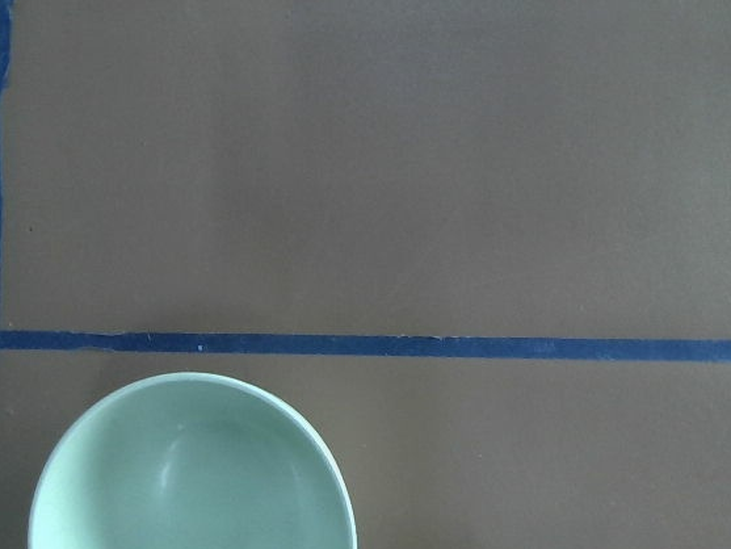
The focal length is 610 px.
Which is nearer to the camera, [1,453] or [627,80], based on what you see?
[627,80]

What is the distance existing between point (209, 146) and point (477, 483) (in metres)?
0.212

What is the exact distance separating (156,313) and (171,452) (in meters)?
0.069

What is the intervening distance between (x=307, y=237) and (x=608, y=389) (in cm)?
16.1

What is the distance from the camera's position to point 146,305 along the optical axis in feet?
1.010

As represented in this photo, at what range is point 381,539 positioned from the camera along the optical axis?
29.7 cm

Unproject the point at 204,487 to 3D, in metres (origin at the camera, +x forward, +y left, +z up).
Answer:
(0.298, 0.079, -0.104)

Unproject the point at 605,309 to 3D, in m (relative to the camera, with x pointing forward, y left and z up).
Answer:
(0.290, -0.114, -0.016)

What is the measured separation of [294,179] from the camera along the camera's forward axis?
11.91 inches

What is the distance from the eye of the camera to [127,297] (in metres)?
0.309

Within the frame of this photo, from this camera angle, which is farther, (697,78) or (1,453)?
(1,453)

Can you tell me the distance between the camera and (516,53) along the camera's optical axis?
0.967 feet

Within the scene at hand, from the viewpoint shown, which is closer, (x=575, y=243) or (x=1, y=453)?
(x=575, y=243)

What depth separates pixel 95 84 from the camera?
1.023 ft

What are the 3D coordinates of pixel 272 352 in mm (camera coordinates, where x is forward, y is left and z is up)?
(303, 46, -39)

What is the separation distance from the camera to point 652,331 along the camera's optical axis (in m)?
0.288

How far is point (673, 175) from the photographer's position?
11.34 inches

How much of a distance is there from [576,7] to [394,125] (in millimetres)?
105

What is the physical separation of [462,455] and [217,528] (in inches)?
4.91

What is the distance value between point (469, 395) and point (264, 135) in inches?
6.44

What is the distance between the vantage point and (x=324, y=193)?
30.1cm
